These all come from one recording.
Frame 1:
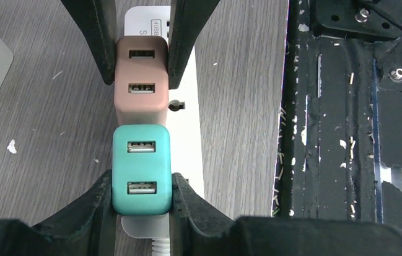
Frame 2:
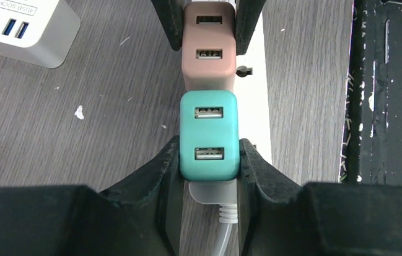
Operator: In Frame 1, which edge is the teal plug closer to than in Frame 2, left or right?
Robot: left
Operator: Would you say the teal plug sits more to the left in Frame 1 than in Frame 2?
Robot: yes
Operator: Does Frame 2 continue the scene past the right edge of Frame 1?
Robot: no
